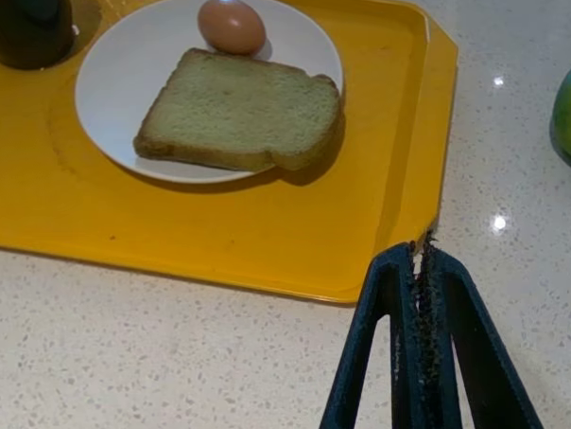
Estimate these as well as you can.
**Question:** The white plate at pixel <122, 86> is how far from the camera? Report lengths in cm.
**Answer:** 46.6 cm.

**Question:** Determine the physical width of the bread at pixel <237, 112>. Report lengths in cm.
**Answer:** 14.0 cm.

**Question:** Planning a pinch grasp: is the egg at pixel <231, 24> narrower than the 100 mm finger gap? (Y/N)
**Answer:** Y.

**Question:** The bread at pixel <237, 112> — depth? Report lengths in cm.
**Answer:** 43.5 cm.

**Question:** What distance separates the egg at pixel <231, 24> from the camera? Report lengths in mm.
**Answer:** 466 mm.

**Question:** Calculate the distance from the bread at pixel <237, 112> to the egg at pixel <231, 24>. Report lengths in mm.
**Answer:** 85 mm.

